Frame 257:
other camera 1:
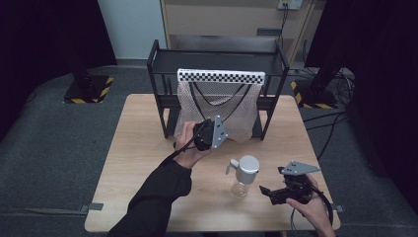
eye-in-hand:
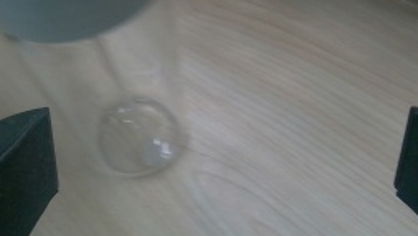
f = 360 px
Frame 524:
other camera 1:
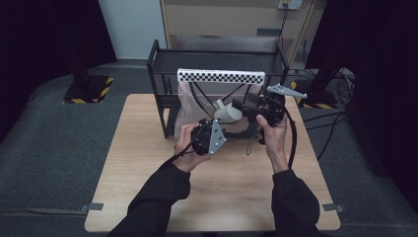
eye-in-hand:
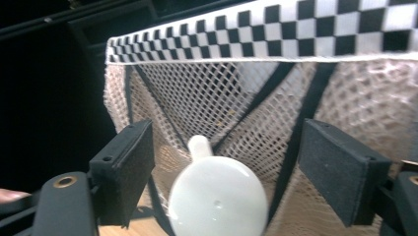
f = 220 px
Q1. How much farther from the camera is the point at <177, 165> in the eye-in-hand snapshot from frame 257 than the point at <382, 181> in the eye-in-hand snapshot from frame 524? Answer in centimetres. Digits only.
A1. 14.0

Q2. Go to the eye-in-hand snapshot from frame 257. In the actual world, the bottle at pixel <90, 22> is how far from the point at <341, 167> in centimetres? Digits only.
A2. 15.7

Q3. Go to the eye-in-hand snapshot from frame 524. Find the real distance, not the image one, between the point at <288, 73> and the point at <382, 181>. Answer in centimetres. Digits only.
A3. 7.1

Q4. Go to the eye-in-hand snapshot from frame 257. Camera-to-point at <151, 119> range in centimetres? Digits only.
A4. 21.7

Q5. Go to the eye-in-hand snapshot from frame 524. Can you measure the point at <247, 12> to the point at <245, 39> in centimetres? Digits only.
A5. 1.4

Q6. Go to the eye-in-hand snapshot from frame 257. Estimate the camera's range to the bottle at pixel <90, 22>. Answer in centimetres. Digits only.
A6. 9.4

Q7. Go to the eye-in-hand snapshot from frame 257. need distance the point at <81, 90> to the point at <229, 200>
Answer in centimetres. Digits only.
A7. 11.7

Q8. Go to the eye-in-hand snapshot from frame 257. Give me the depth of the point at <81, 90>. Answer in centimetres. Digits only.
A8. 22.8

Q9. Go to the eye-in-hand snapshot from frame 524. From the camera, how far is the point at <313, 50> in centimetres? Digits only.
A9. 10.0

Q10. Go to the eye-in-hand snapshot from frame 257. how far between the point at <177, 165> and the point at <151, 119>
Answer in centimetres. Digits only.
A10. 3.4

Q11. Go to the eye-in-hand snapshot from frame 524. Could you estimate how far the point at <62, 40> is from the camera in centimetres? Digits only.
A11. 102.2

